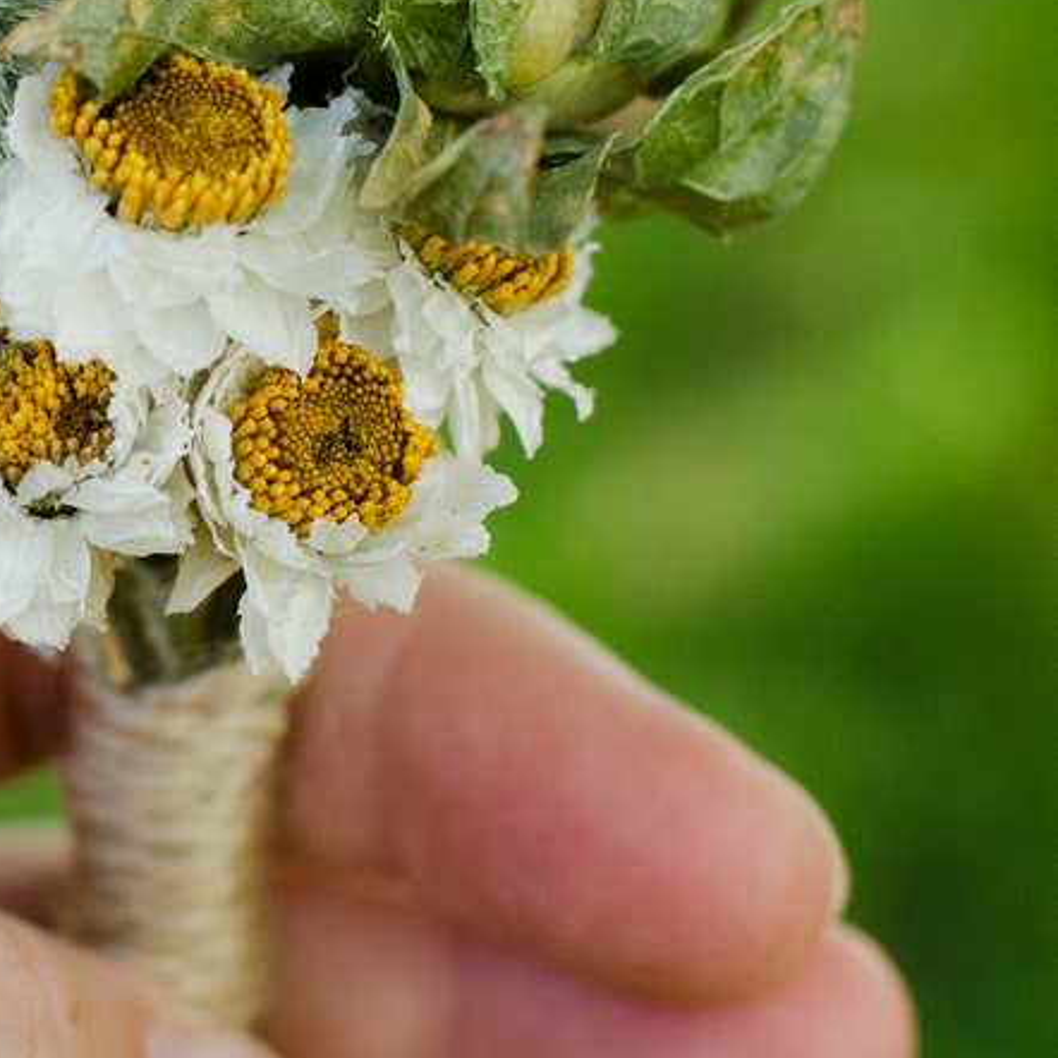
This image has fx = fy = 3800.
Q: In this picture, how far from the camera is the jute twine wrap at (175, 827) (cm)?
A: About 28 centimeters.
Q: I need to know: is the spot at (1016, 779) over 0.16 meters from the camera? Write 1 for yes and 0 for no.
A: 1
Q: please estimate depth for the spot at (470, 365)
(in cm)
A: It's roughly 23 centimeters from the lens.
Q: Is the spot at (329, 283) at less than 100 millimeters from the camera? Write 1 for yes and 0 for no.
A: 0
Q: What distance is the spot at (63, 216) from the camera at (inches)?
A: It's about 9 inches away.
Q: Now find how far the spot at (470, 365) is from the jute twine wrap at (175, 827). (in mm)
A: Best guess: 68 millimeters.
